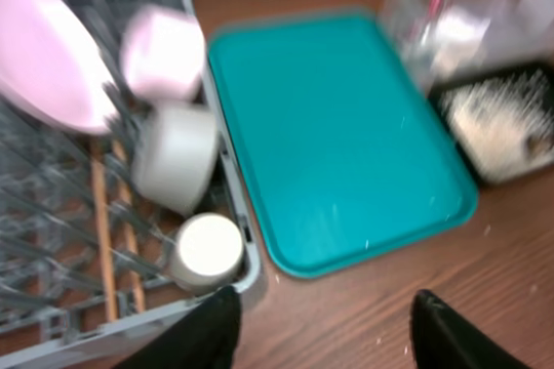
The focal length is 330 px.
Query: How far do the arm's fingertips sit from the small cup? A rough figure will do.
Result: 23 cm
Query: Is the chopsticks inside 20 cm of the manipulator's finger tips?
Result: no
